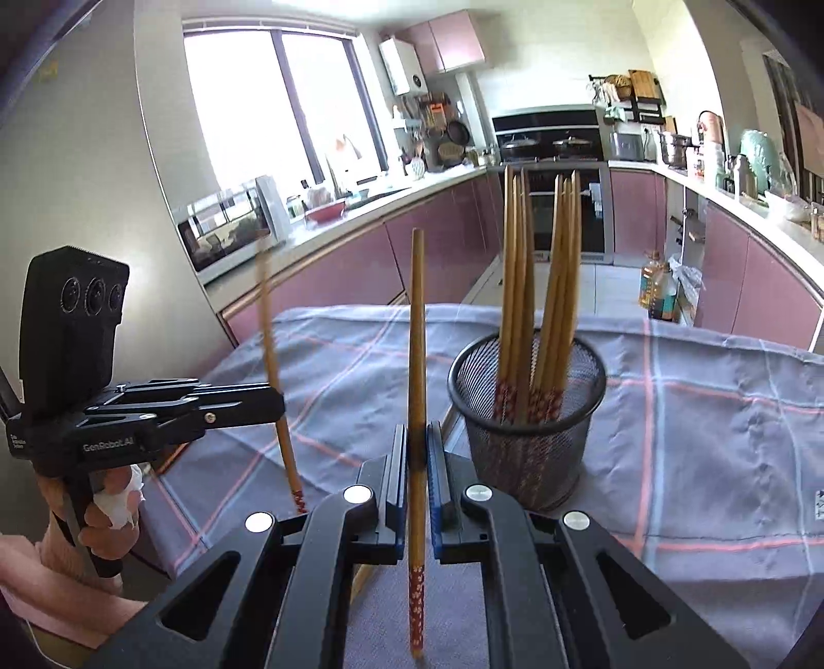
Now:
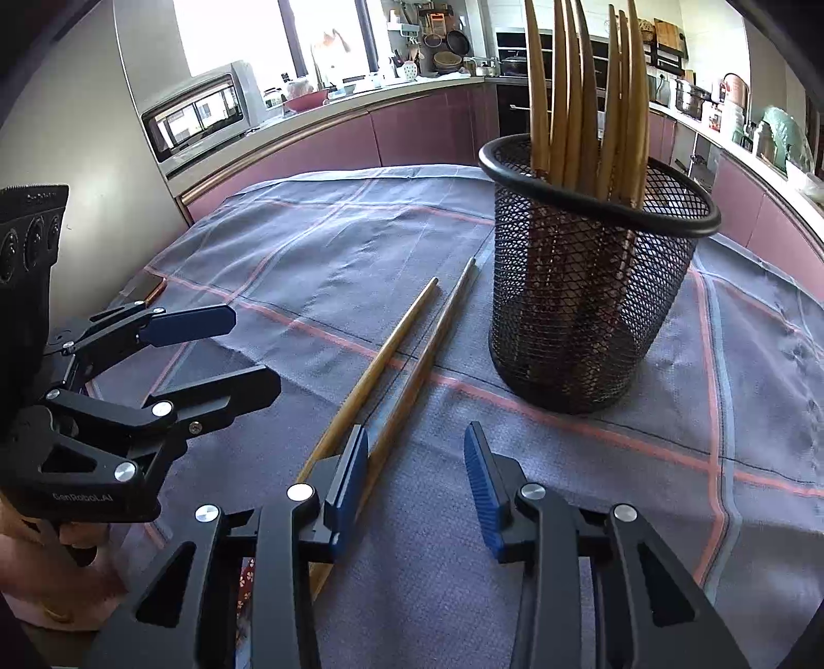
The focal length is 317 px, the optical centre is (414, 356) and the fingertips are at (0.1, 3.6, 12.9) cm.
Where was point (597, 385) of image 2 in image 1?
[537, 500]
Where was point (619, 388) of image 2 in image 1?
[557, 499]
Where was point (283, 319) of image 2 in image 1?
[332, 452]
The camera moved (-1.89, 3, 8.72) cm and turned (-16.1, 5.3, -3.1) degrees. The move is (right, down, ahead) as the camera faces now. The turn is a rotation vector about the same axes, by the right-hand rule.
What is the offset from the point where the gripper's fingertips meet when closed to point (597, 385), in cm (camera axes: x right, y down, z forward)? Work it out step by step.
Match in image 1: (537, 500)
Lens distortion: large, but it mostly cancels out here
Corrected for the turn = (537, 500) rotated by (16.1, -5.3, 3.1) degrees = (491, 405)
Disparity in x = 491 − 597 = -106 px
Pixels from centre = 491 − 414 = 77 px
Depth = (focal length × move right − pixels from centre × move ahead) / disparity = (317 × (-1.89) − 77 × 8.72) / (-106) = (-599.13 − 671.44) / (-106) = -1270.57 / (-106) = 12.0 cm
Right of the camera ≈ 7.9 cm
Down from the camera ≈ 1.2 cm
Offset = (right, down, depth) − fingertips = (7.9, 1.2, 12.0) − (0.1, 3.6, 12.9) = (7.8, -2.4, -0.9) cm
Between the fingers? no
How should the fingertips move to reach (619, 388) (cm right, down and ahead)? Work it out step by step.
Match in image 1: (557, 499)
Lens distortion: large, but it mostly cancels out here
Corrected for the turn = (557, 499) rotated by (16.1, -5.3, 3.1) degrees = (508, 404)
Disparity in x = 508 − 619 = -111 px
Pixels from centre = 508 − 414 = 94 px
Depth = (focal length × move right − pixels from centre × move ahead) / disparity = (317 × (-1.89) − 94 × 8.72) / (-111) = (-599.13 − 819.68) / (-111) = -1418.81 / (-111) = 12.8 cm
Right of the camera ≈ 9.8 cm
Down from the camera ≈ 1.6 cm
Offset = (right, down, depth) − fingertips = (9.8, 1.6, 12.8) − (0.1, 3.6, 12.9) = (9.7, -2.0, -0.1) cm
Between the fingers? no
